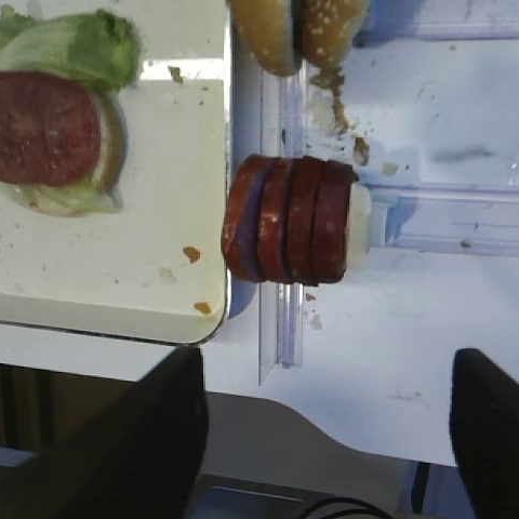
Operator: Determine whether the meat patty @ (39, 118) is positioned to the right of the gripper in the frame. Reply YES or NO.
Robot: NO.
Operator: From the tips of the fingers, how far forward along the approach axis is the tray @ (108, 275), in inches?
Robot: 7.8 in.
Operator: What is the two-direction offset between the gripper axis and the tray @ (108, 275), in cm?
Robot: 13.4 cm to the left, 6.4 cm down.
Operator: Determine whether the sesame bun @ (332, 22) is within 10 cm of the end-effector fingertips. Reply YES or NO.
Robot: NO.
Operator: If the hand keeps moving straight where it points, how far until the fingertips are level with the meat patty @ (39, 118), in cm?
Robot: 19.3 cm.
